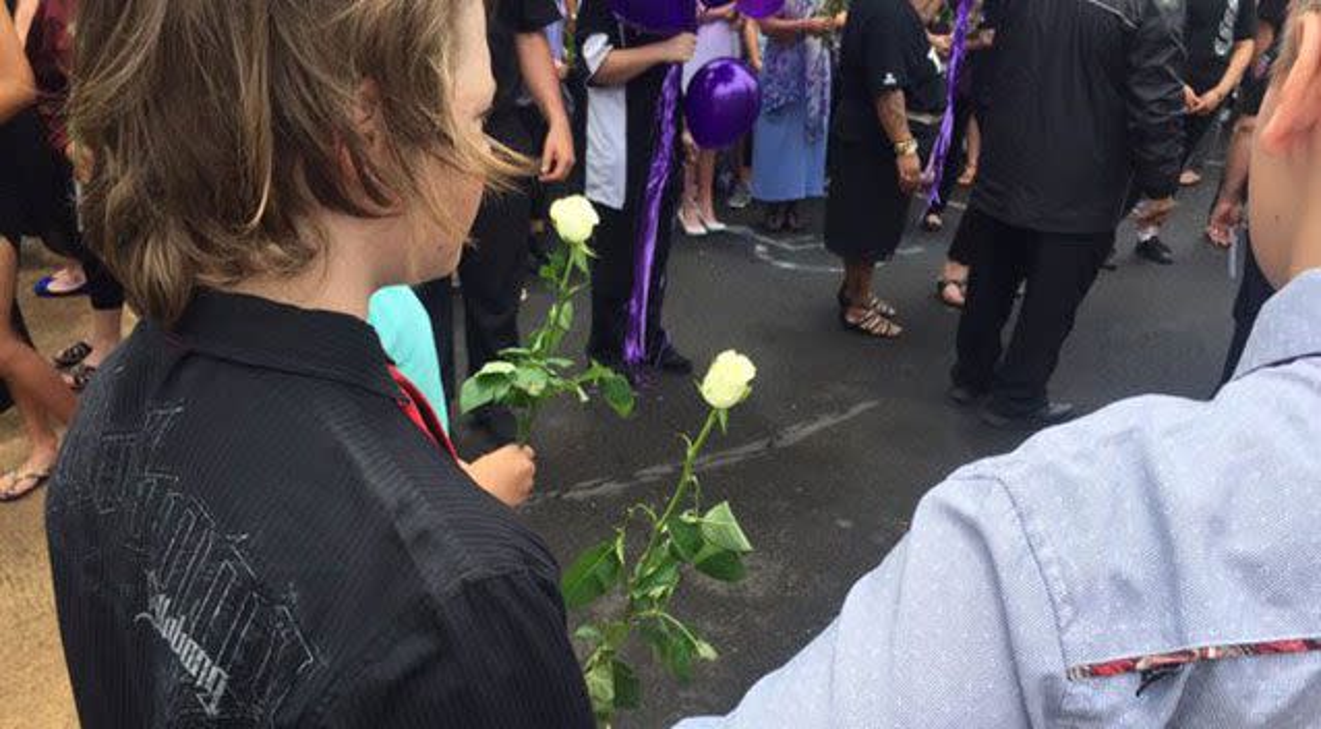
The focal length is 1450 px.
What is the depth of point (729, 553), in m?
2.36
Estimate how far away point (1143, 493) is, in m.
1.79
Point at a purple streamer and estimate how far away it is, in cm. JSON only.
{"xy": [653, 216], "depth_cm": 439.1}
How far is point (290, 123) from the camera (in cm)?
192.9
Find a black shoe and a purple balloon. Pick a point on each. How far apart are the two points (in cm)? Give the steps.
Black shoe: pixel (1030, 417), depth ≈ 458.4 cm
Purple balloon: pixel (721, 102), depth ≈ 436.2 cm
Difference in the image plane ≈ 137.4 cm
Depth difference = 458.4 - 436.2 = 22.2 cm
Total distance = sqrt(difference in the image plane^2 + depth difference^2) = sqrt(137.4^2 + 22.2^2) = 139.2 cm
